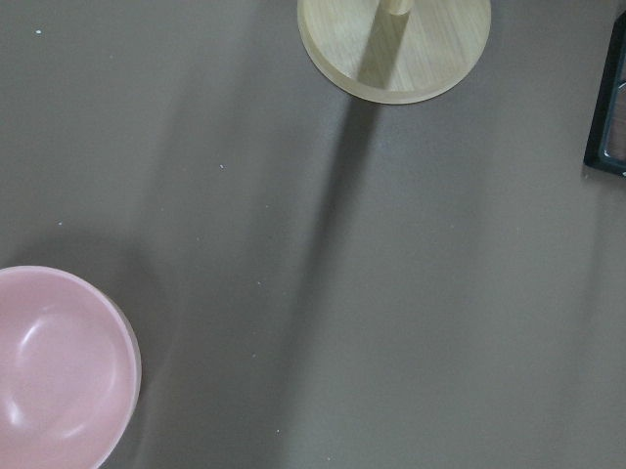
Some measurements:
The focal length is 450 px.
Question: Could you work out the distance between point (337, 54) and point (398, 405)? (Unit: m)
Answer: About 0.262 meters apart.

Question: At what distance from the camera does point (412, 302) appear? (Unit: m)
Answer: Its depth is about 0.328 meters.

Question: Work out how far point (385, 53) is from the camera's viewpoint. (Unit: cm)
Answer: It's about 34.4 centimeters away.

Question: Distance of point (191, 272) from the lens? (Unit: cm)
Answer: About 32.9 centimeters.

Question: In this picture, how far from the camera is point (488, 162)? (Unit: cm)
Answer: Somewhere near 34.3 centimeters.

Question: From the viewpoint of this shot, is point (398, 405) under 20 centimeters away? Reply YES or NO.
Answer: NO

